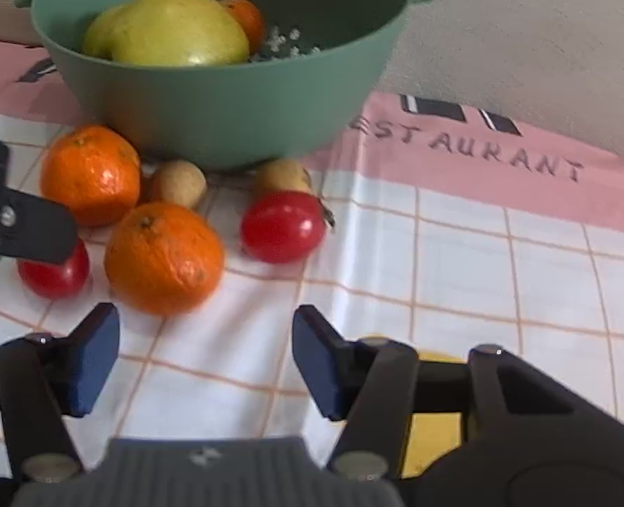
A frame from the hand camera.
Q1. closer one? the surface at (311, 247) / the surface at (541, 151)
A. the surface at (311, 247)
B. the surface at (541, 151)
A1. A. the surface at (311, 247)

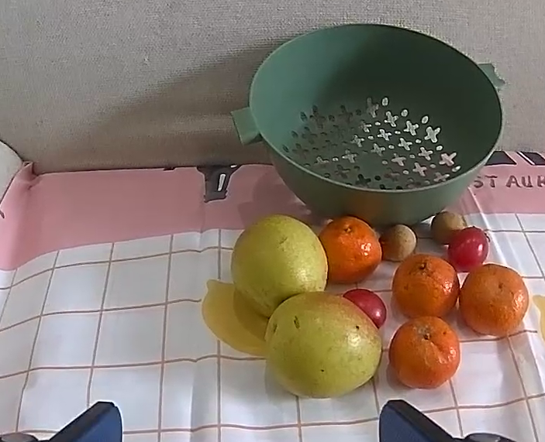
Q2. closer one? the surface at (233, 286) / the surface at (323, 18)
A. the surface at (233, 286)
B. the surface at (323, 18)
A2. A. the surface at (233, 286)

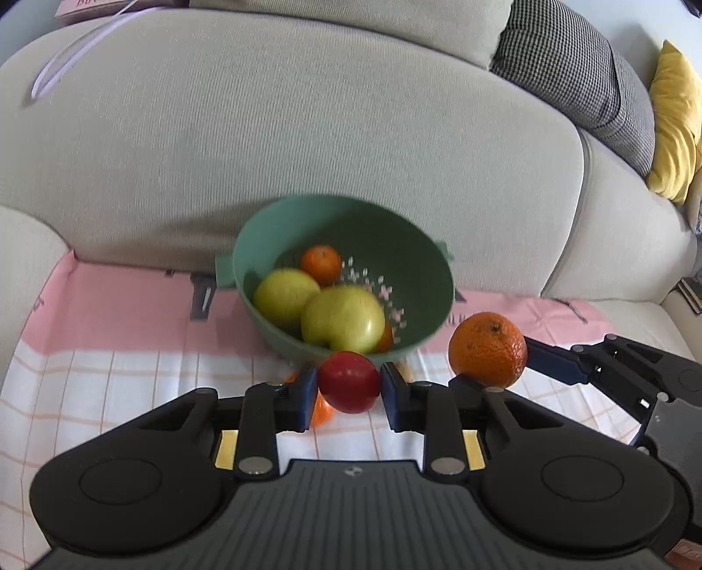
Q3. closer one? the surface at (200, 347) / the surface at (511, 251)
A. the surface at (200, 347)
B. the surface at (511, 251)
A3. A. the surface at (200, 347)

